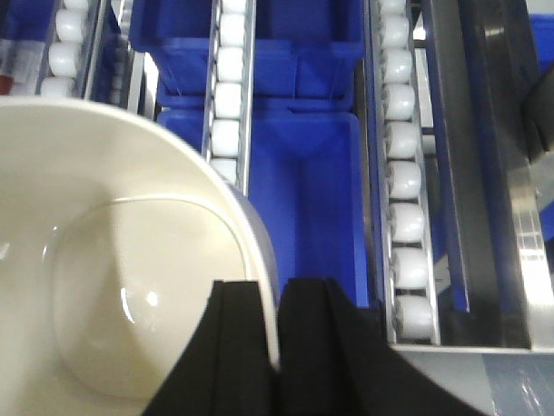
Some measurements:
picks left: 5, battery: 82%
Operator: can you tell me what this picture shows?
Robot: a big, smooth cream-coloured round object held up close by a black gripper, with blue plastic containers and metal rails lined with small rollers behind it.
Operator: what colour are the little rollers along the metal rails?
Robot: the little rollers are white.
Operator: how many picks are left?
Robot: there are 5 picks left.
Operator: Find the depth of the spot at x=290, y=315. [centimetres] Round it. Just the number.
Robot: 10
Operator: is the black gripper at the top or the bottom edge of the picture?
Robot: bottom
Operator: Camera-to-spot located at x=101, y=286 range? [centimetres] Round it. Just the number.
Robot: 18
